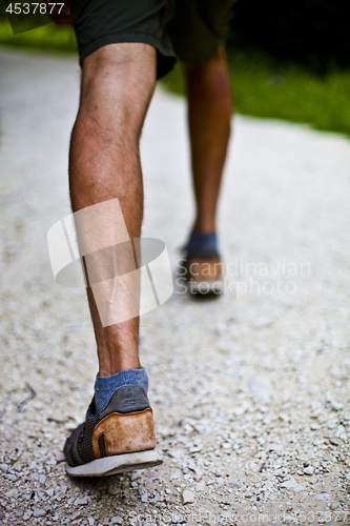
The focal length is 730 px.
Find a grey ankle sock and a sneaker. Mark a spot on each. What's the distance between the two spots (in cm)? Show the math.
Grey ankle sock: at (117, 382), depth ≈ 103.8 cm
Sneaker: at (114, 437), depth ≈ 100.9 cm
Gap in the image plane ≈ 7.1 cm
Depth gap = 103.8 - 100.9 = 2.9 cm
Total distance = √(gap in the image plane² + depth gap²) = √(7.1² + 2.9²) = 7.7 cm
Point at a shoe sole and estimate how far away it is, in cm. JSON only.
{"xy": [117, 464], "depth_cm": 100.1}
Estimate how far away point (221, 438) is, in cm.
125.5
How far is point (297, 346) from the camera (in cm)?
154.3
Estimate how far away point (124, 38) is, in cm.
110.1
